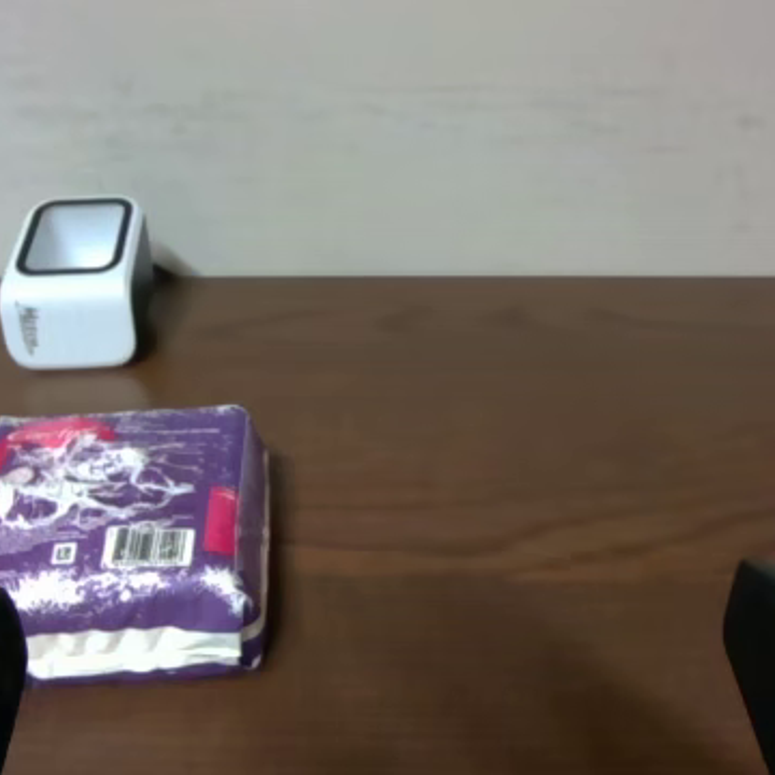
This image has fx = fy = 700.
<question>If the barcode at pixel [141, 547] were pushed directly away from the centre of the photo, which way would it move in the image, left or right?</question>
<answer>left</answer>
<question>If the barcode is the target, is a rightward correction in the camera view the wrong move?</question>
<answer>yes</answer>
